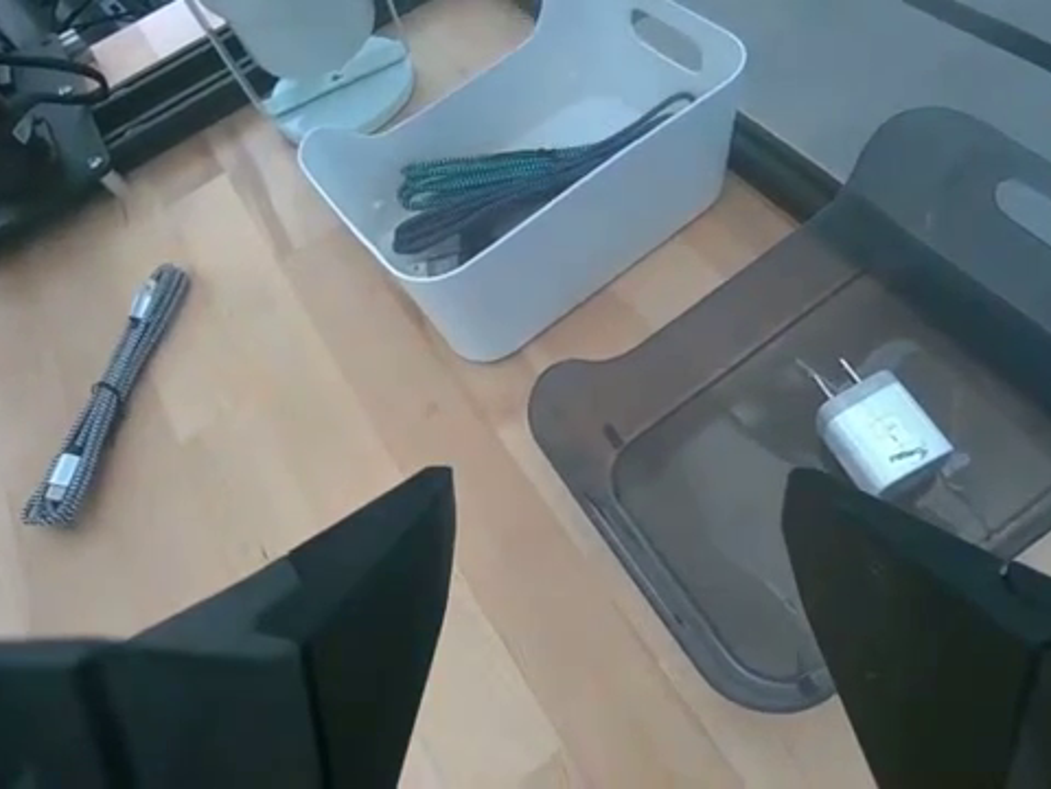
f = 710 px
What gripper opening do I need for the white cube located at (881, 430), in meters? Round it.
0.04 m
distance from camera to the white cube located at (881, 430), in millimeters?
270 mm
